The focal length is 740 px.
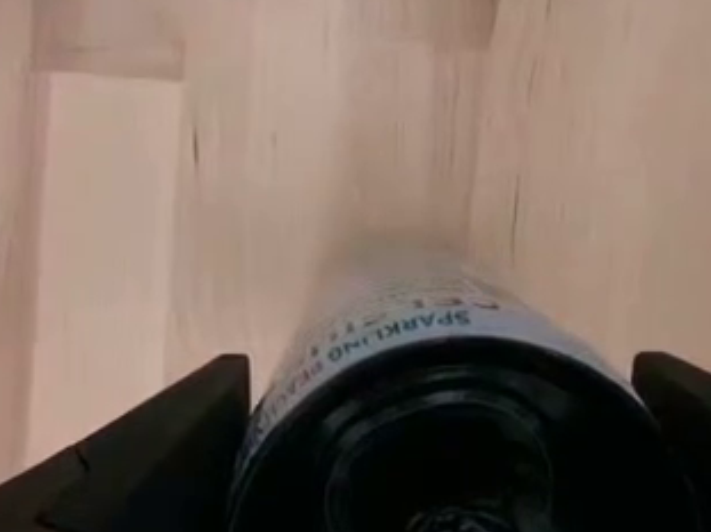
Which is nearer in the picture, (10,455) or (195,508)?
(195,508)

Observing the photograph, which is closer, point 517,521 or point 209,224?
point 517,521

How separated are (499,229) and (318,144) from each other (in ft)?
0.204

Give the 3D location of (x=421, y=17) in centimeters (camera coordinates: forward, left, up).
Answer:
(22.5, -2.0, 7.6)

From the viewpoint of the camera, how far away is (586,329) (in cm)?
23.8

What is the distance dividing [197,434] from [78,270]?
0.548 feet

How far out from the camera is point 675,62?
22.7 centimetres

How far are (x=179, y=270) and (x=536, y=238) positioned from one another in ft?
0.369

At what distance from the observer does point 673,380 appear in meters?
0.094

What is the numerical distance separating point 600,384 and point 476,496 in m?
0.019

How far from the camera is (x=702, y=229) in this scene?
233 mm

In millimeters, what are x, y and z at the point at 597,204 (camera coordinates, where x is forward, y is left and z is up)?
(232, -77, 20)

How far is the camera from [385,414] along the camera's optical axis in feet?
0.267

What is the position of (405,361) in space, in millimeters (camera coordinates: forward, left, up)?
(82, -6, -10)

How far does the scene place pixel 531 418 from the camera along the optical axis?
0.082 meters

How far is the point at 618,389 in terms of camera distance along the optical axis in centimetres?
8.3

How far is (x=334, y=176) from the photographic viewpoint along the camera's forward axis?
0.231m

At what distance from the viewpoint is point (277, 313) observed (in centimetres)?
23.7

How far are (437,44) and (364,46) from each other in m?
0.022

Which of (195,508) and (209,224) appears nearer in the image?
(195,508)
